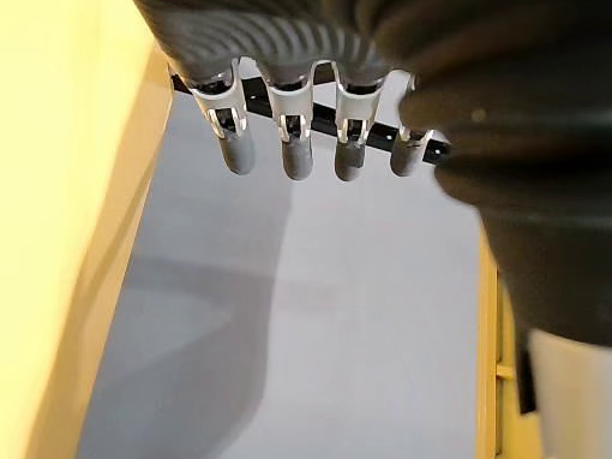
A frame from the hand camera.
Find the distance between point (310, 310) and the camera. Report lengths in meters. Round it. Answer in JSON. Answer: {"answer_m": 0.80}
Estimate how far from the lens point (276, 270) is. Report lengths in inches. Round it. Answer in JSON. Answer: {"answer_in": 32}
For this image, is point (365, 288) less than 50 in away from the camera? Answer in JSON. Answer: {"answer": true}
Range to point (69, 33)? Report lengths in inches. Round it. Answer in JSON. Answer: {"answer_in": 9}
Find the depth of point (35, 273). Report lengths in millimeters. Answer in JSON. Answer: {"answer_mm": 259}
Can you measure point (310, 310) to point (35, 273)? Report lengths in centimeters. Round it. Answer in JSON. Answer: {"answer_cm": 60}
